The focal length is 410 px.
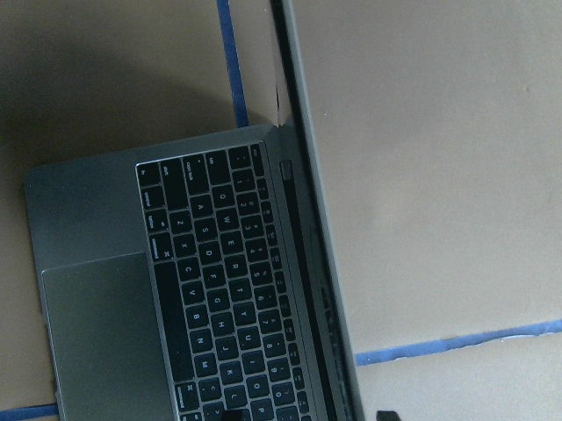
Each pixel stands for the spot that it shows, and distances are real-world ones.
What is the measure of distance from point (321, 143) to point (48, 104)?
0.232 m

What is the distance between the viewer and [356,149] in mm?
340

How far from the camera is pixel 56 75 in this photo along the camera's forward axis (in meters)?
0.345

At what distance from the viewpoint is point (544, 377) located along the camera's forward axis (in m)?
0.328

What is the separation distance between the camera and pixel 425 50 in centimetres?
34.5

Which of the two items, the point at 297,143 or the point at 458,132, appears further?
the point at 458,132

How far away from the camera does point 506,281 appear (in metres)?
0.333

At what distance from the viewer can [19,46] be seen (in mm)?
347

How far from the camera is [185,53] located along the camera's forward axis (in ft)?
1.134

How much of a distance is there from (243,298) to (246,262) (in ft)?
0.094

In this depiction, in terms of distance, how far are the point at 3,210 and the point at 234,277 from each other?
0.200 m

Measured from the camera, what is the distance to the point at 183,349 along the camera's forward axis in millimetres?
326

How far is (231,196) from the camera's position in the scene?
332 millimetres

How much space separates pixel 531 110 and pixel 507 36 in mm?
67

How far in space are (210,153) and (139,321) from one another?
148 mm

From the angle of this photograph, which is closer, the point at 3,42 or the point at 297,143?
the point at 297,143

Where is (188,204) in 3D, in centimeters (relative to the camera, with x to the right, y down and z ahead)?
(-7.6, -0.7, 33.3)

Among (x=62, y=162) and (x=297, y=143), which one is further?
(x=62, y=162)

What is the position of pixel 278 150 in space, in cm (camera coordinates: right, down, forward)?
(-0.2, -5.1, 33.6)

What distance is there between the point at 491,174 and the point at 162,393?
320 millimetres

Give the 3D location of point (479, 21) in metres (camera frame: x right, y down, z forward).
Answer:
(0.169, -0.163, 0.346)
